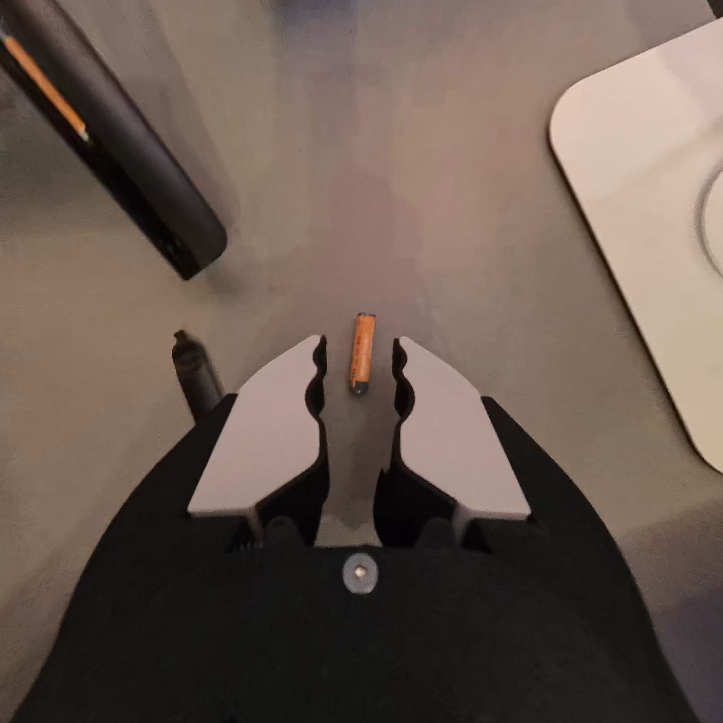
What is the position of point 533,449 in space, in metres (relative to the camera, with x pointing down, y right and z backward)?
(0.022, 0.043, -0.077)

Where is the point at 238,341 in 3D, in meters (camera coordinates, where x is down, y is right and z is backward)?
(-0.012, -0.076, -0.186)

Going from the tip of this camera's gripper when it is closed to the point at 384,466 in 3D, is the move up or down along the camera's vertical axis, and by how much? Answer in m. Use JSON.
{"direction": "down", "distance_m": 0.069}

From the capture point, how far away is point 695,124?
0.532 ft

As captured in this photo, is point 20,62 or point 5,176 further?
point 5,176

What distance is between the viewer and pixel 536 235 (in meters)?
0.172

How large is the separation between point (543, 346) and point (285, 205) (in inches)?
6.83

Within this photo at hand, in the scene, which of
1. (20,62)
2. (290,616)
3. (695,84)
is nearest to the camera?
(290,616)

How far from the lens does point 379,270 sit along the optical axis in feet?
0.591

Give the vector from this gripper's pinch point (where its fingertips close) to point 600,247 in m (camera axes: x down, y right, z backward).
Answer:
(-0.054, 0.132, -0.024)

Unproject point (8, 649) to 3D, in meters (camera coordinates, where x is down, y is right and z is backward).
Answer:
(0.179, -0.220, -0.189)

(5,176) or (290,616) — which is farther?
(5,176)

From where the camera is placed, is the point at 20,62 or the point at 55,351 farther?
the point at 55,351

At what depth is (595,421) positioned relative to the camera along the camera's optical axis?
164 millimetres

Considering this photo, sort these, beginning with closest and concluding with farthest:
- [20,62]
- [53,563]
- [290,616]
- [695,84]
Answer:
[290,616]
[20,62]
[695,84]
[53,563]

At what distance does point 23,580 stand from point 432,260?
321 mm

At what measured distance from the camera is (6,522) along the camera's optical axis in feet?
0.637

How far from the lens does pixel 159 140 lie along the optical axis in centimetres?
13.4

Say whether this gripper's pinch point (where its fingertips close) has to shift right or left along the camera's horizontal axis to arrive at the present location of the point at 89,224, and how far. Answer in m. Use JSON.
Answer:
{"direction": "left", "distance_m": 0.180}

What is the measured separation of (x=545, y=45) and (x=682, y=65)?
2.85 inches

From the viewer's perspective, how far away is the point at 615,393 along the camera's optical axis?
6.44 inches

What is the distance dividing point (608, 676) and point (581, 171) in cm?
21.3

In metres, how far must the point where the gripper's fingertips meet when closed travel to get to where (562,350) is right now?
0.113

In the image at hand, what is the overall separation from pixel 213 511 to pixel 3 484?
0.246 meters

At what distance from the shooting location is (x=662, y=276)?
16.0 centimetres

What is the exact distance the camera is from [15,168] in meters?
0.208

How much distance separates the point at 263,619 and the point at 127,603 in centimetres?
2.4
